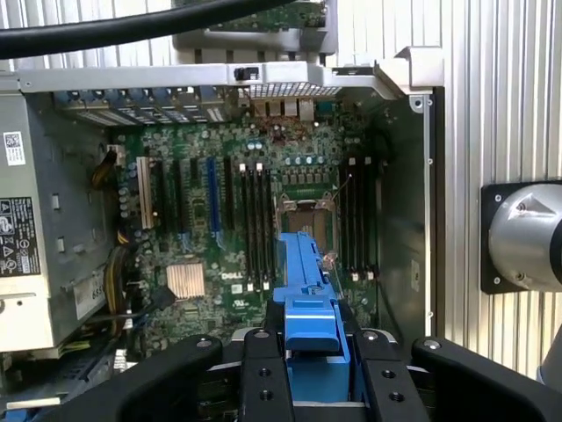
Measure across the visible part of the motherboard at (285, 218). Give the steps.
True span ≈ 31.2 cm
Edge pixels: (129, 239), (375, 206)
Apparent span = √((375 − 129)² + (239 − 206)²) = 248 px
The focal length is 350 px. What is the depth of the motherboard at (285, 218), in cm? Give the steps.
Distance = focal length × true span / apparent span = 350 × 31.2 / 248 = 44.0 cm
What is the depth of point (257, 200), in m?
0.439
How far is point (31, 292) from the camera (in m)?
0.284
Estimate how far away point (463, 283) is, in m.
0.502
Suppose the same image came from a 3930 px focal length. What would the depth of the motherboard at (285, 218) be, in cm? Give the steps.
Distance = focal length × true span / apparent span = 3930 × 31.2 / 248 = 494.4 cm
